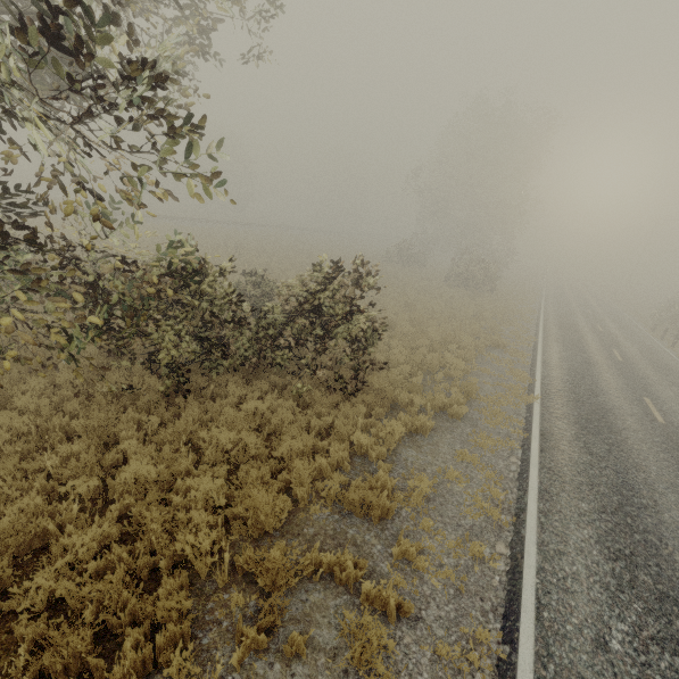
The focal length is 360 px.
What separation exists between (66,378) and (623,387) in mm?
18080

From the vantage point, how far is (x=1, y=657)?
3.77 m

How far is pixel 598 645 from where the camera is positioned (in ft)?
14.8

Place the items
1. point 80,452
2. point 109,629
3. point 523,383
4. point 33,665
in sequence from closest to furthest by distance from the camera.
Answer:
point 33,665, point 109,629, point 80,452, point 523,383

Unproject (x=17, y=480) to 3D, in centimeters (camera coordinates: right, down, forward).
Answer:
(-484, 213, 547)

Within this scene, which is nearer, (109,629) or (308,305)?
(109,629)

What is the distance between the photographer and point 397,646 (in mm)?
4309

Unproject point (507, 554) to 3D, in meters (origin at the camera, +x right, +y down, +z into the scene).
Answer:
(2.76, 3.53, 5.84)

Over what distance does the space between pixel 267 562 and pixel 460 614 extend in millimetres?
2716

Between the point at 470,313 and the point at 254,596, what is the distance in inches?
776

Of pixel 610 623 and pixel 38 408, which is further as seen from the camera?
pixel 38 408

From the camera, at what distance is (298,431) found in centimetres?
793

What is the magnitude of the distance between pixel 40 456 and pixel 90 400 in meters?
2.21

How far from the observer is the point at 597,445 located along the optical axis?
9360 millimetres

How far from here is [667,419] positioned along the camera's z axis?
38.4ft

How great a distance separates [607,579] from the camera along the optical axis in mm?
5467

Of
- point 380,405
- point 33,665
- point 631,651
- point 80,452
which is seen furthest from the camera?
point 380,405

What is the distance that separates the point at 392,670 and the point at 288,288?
779 cm

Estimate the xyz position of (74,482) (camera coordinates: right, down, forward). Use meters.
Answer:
(-4.10, 2.22, 5.62)

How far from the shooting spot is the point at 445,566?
17.9ft

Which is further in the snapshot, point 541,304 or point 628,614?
point 541,304
